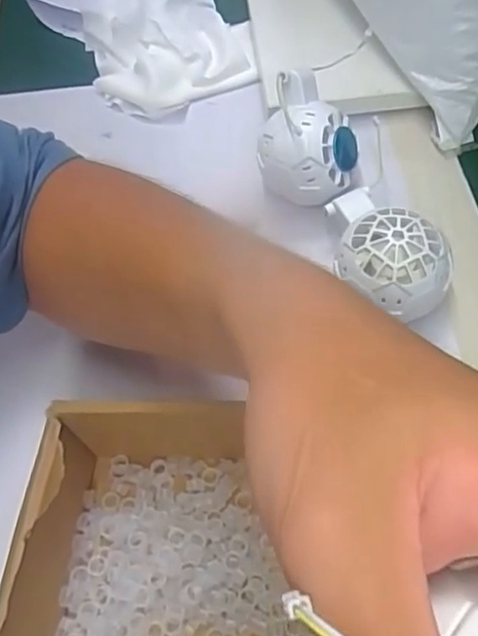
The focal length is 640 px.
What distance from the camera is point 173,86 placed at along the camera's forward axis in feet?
1.501

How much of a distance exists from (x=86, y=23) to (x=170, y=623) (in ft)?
1.348

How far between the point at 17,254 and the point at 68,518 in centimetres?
13.2

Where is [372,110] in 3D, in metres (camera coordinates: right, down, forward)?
(0.093, -0.145, 0.426)

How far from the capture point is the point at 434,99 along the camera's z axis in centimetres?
40.0

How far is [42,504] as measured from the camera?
28.2 centimetres

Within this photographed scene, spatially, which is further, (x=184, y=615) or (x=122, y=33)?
(x=122, y=33)

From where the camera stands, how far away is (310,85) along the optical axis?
0.381 m

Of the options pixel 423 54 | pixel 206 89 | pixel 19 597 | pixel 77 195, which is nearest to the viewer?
pixel 77 195

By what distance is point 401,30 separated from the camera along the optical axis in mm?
394

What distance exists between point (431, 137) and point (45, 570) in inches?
13.45

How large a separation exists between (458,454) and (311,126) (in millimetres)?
270

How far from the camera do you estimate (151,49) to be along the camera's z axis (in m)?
0.464

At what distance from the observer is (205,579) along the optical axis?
310mm

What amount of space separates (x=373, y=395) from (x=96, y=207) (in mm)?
175

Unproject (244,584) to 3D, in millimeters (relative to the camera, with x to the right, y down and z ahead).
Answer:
(3, 122, 310)

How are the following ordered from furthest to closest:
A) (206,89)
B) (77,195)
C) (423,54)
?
1. (206,89)
2. (423,54)
3. (77,195)

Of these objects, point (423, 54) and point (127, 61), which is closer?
point (423, 54)

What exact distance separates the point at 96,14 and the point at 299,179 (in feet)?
0.747

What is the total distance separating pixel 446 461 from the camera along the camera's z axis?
12.7cm

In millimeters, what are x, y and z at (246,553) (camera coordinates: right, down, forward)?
(4, 110, 315)

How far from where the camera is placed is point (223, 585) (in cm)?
31.0

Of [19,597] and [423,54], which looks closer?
[19,597]
